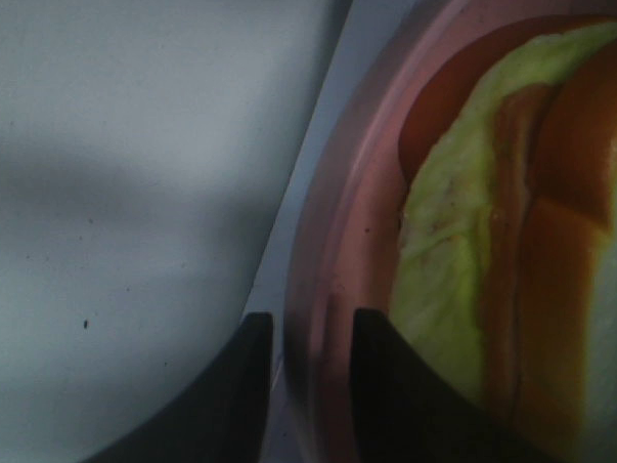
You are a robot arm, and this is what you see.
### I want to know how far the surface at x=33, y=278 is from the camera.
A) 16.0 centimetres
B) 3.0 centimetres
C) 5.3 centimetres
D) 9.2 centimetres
A) 16.0 centimetres

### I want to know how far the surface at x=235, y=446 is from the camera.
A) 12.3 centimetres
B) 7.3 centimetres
B) 7.3 centimetres

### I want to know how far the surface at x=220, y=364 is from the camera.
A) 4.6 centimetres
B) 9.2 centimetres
B) 9.2 centimetres

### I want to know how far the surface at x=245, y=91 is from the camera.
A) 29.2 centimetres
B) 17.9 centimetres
B) 17.9 centimetres

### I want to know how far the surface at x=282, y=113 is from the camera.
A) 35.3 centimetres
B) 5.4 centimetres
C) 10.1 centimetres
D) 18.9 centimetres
D) 18.9 centimetres

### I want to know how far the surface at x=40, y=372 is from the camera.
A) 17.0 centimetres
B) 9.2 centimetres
A) 17.0 centimetres

